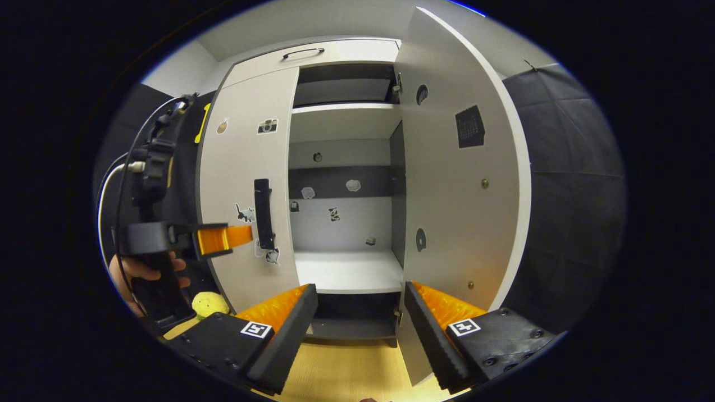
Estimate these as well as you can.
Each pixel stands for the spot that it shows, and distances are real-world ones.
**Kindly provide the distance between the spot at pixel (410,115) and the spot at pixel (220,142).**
427 mm

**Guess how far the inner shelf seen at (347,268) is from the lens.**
479 mm

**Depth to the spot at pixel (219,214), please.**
325 mm

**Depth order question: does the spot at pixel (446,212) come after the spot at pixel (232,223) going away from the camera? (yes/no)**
no

